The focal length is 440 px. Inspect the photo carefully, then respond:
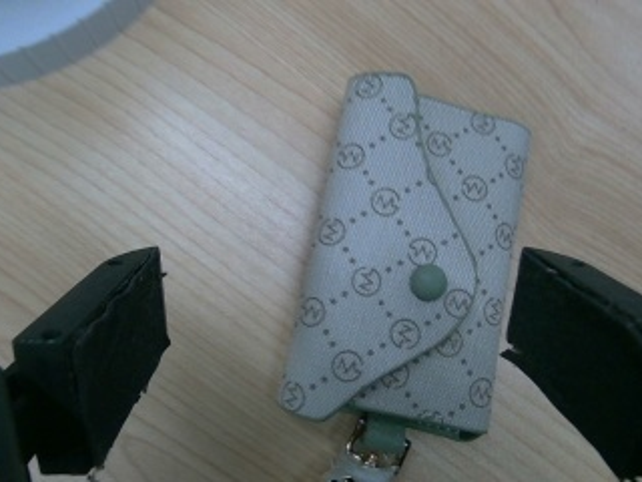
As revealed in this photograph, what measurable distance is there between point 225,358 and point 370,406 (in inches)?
1.90

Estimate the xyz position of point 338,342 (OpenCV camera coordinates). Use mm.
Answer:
(5, 28, 121)

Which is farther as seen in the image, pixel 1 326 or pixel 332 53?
pixel 332 53

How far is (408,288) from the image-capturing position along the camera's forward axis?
12.5 centimetres

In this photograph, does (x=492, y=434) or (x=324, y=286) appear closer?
(x=324, y=286)

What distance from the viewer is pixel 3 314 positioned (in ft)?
0.437

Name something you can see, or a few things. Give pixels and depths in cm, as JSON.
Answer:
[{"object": "grey patterned key pouch", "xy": [412, 264], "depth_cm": 12.6}]

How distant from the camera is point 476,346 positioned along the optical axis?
0.426 feet

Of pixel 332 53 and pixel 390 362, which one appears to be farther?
pixel 332 53

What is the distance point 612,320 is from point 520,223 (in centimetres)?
9.5

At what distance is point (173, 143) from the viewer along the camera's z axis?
148mm

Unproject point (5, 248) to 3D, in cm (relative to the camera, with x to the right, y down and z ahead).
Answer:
(-10.3, 0.2, 13.6)

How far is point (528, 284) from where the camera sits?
9.1 cm

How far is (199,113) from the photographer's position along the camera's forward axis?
15.1cm

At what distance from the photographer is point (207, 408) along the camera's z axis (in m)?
0.137

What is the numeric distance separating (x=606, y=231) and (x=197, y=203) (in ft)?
0.485

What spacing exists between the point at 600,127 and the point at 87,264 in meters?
0.192

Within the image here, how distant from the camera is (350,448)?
135 millimetres
